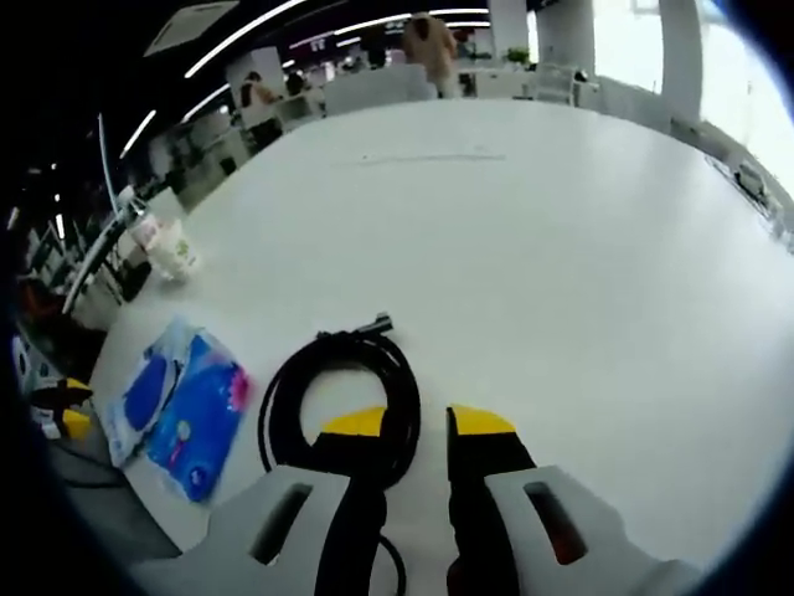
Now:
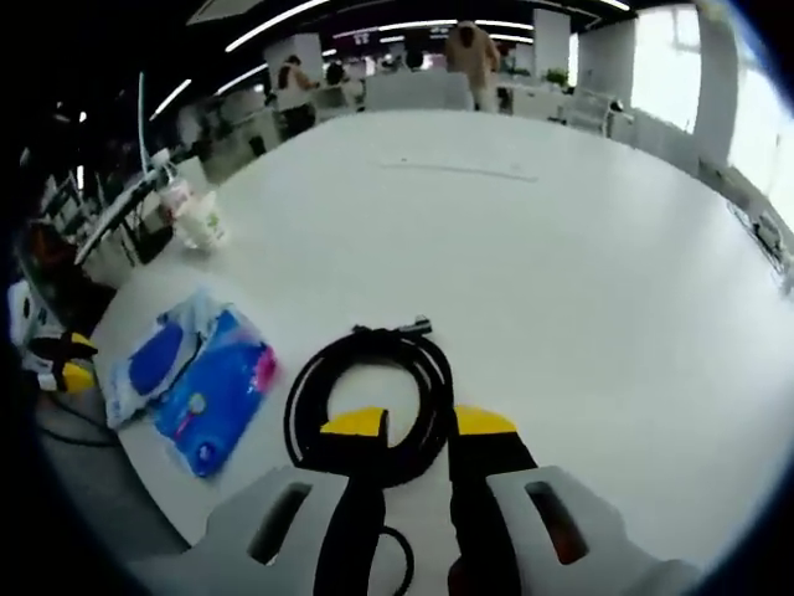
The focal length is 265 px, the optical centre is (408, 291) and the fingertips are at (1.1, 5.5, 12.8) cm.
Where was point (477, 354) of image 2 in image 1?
[445, 345]
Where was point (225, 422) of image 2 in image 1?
[210, 446]
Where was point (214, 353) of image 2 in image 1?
[191, 379]
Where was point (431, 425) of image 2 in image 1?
[411, 424]
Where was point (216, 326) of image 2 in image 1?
[190, 352]
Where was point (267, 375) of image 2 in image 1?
[242, 394]
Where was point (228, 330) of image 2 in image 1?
[202, 355]
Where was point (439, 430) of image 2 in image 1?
[410, 430]
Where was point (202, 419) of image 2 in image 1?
[190, 445]
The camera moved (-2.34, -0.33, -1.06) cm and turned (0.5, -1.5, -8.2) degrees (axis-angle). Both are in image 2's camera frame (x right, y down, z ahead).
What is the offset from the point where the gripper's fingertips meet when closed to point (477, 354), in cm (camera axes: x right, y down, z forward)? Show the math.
Match in image 1: (445, 345)
Lens distortion: too large to triangulate
Depth by eye: about 17.7 cm
Right of the camera: about 4.8 cm
Down from the camera: about 4.4 cm
Offset = (right, down, depth) - fingertips = (4.8, 4.4, 17.7) - (1.1, 5.5, 12.8) = (3.7, -1.1, 4.9) cm
Is that point where the fingertips would close? no
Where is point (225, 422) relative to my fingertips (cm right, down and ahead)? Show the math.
Match in image 1: (210, 446)
Lens distortion: too large to triangulate
Depth by eye: about 14.1 cm
Right of the camera: about -13.5 cm
Down from the camera: about 9.6 cm
Offset = (right, down, depth) - fingertips = (-13.5, 9.6, 14.1) - (1.1, 5.5, 12.8) = (-14.6, 4.1, 1.3) cm
Is that point where the fingertips would close? no
